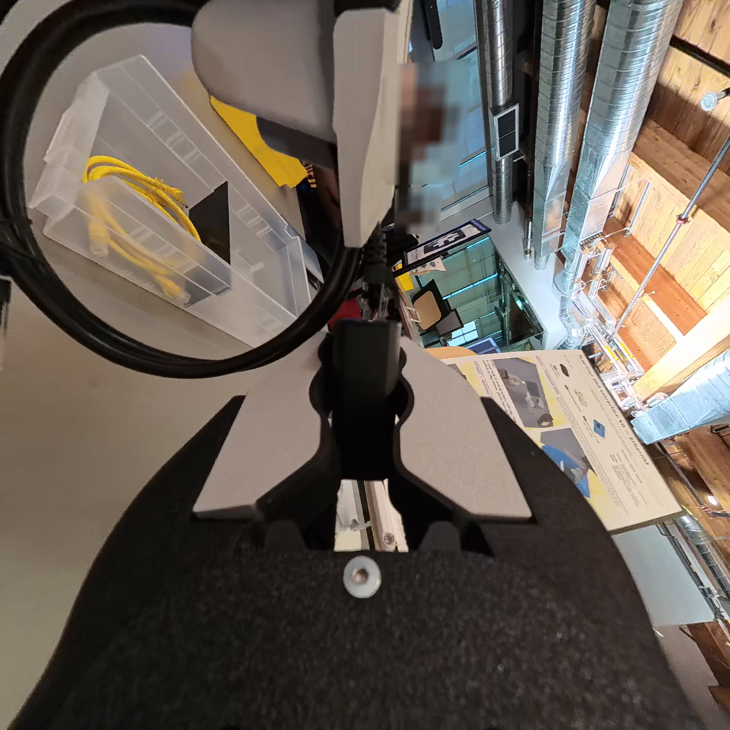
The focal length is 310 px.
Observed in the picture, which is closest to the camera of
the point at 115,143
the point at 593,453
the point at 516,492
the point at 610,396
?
the point at 516,492

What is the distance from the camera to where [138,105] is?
34.4 cm

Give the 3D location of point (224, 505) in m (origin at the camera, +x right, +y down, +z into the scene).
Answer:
(-0.029, 0.029, 0.063)

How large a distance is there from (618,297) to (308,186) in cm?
516.7

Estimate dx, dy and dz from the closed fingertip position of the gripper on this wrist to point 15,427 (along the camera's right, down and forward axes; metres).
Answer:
(-0.231, 0.052, 0.060)

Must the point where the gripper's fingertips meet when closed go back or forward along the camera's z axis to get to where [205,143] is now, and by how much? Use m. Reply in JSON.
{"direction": "forward", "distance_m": 0.249}

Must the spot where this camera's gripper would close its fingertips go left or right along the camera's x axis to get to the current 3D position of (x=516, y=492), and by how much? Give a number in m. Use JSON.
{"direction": "right", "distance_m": 0.033}

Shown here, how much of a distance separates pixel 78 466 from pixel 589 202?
4412 millimetres

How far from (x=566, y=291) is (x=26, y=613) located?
18.852 feet

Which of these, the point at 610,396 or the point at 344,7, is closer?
the point at 344,7

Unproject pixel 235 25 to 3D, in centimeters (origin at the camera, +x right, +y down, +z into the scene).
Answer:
(-3.5, -9.2, 8.3)

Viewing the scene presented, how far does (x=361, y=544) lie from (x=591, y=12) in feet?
13.621

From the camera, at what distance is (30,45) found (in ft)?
0.286

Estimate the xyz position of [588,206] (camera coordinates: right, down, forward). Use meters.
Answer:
(2.428, -1.723, 3.324)

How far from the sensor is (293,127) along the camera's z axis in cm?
9.1

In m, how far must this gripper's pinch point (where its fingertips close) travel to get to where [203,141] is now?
0.423

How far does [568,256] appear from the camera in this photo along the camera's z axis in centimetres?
426.6

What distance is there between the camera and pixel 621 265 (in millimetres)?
3806

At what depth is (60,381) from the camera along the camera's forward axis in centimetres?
23.5

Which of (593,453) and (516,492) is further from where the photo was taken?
(593,453)

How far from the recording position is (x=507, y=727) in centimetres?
3.6

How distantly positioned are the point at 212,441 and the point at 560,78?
429.5 cm

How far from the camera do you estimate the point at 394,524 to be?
36.9cm

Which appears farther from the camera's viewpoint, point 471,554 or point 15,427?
point 15,427

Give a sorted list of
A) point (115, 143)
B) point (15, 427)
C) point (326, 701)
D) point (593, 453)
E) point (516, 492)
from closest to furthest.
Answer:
1. point (326, 701)
2. point (516, 492)
3. point (15, 427)
4. point (115, 143)
5. point (593, 453)

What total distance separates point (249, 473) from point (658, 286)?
4967 mm

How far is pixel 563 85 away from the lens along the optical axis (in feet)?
9.495
